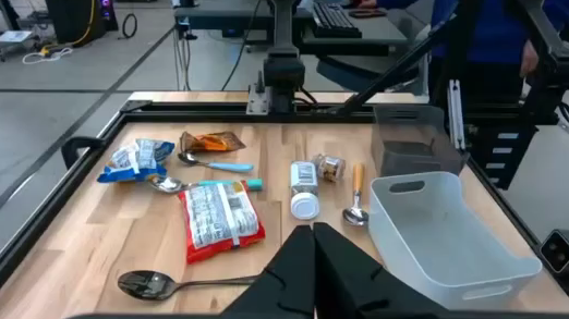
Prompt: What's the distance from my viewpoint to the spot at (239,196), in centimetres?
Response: Approx. 55.1 cm

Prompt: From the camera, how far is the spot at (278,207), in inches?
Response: Approx. 22.6 in

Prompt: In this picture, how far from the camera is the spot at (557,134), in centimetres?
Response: Approx. 247.9 cm

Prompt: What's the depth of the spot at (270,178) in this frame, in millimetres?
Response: Approx. 642 mm

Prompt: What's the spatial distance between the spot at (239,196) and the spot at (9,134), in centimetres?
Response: Approx. 275.9 cm

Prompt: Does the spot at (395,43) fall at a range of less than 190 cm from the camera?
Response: Yes

